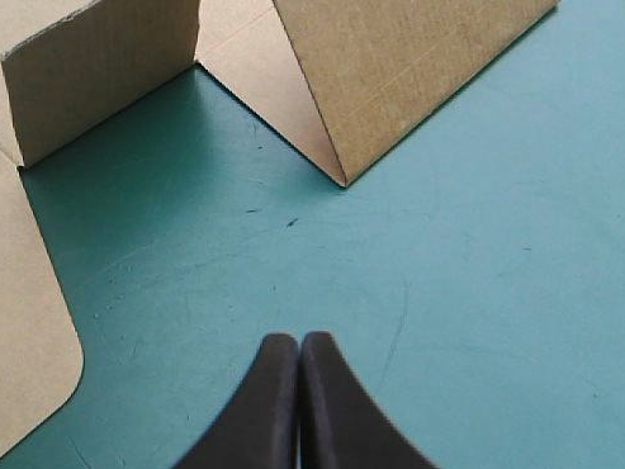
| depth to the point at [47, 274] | 25 centimetres. |
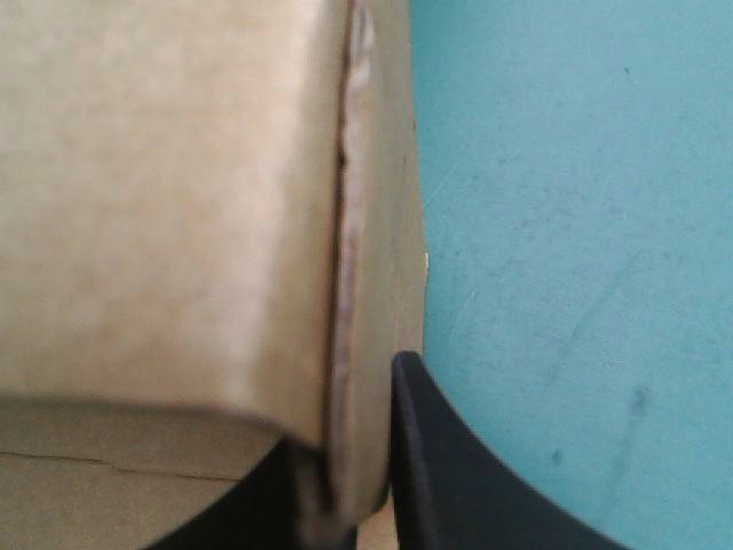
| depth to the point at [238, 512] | 7 centimetres. |
